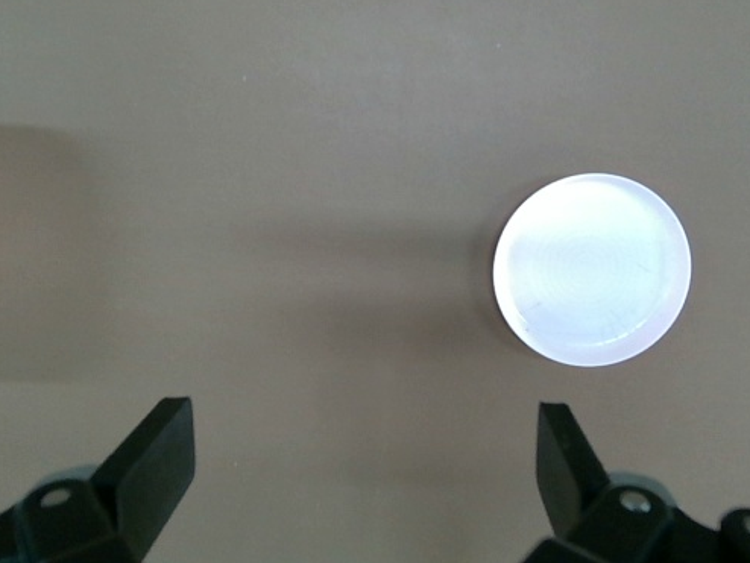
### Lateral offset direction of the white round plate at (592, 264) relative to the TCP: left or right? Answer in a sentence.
Relative to my fingers, the white round plate at (592, 264) is on my right.

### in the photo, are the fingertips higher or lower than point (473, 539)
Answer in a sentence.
The fingertips are higher in the photo.

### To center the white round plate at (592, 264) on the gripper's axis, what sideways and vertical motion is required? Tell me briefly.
Move the gripper 7.5 inches right and 1.8 inches down.

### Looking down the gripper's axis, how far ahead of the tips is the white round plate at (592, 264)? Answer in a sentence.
Moving straight along its axis, the tool tip reaches the level of the white round plate at (592, 264) after 15.5 inches.

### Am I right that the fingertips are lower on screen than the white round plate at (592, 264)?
Yes.

